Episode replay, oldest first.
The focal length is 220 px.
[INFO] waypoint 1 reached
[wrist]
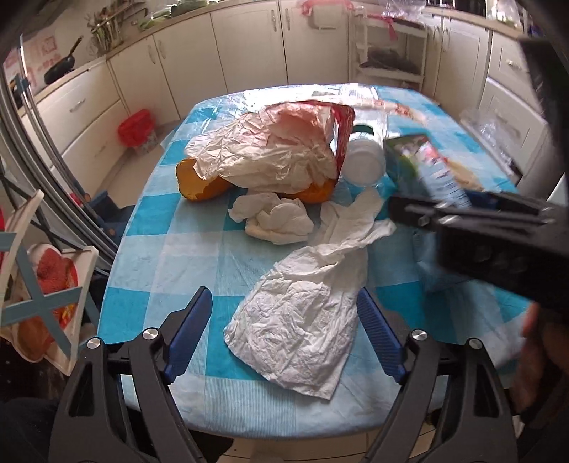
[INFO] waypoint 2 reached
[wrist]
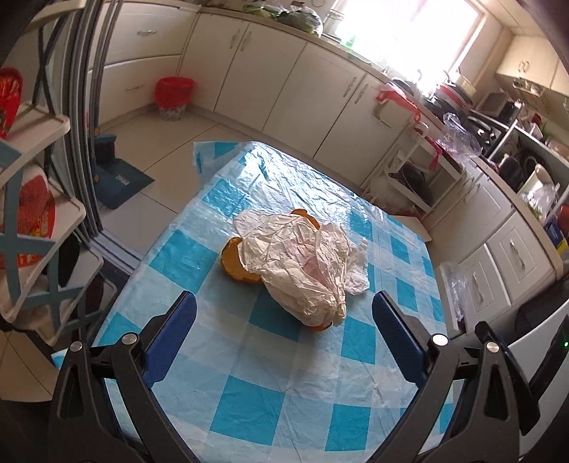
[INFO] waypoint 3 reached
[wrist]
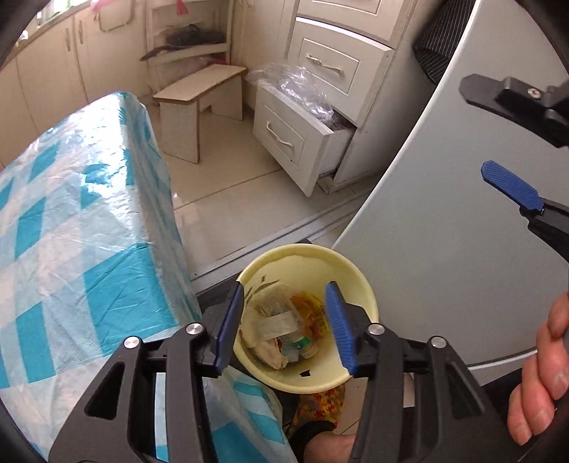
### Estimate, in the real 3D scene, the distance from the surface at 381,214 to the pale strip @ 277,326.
roughly 27.8 centimeters

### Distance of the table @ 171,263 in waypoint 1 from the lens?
roughly 16.2 centimeters

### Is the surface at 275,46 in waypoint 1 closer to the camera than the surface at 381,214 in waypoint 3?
no

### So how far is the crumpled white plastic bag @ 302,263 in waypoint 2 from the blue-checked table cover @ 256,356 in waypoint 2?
roughly 10.5 centimeters

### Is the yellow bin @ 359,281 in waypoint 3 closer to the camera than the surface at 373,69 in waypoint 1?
yes

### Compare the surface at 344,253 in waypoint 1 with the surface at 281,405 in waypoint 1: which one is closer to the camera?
the surface at 281,405 in waypoint 1

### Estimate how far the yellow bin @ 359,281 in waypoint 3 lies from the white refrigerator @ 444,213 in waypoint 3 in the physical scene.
roughly 16.4 centimeters

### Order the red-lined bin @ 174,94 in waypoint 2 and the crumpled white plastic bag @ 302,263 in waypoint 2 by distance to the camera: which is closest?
the crumpled white plastic bag

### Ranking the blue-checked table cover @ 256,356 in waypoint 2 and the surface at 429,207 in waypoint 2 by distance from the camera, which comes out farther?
the surface at 429,207 in waypoint 2

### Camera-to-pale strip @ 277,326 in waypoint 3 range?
roughly 39.4 centimeters

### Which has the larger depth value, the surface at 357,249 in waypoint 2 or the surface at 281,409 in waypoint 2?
the surface at 357,249 in waypoint 2

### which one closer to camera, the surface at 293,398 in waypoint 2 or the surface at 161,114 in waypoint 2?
the surface at 293,398 in waypoint 2

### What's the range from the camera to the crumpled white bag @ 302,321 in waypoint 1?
roughly 11.3 centimeters

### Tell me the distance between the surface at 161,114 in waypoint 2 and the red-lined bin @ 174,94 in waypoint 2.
roughly 17.2 centimeters

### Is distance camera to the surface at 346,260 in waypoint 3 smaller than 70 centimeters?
yes

